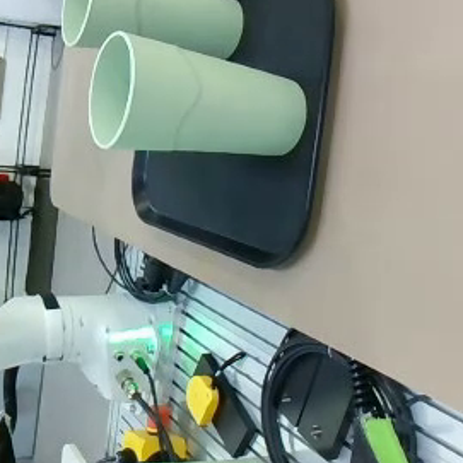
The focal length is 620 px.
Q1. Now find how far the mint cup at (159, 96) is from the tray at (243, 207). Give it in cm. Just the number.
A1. 18.1

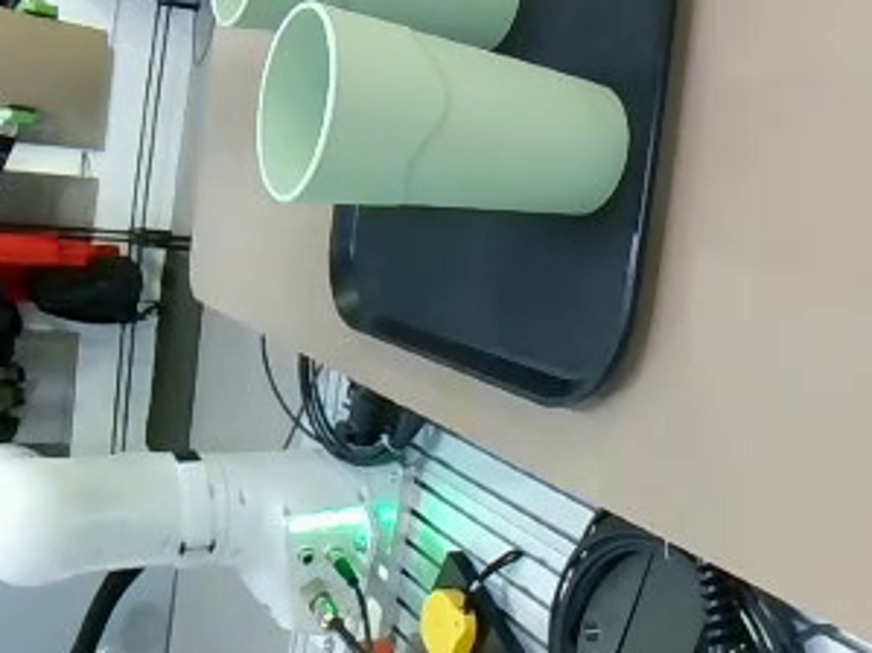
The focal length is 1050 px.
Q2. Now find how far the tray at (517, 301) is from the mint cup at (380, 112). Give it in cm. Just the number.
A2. 18.2

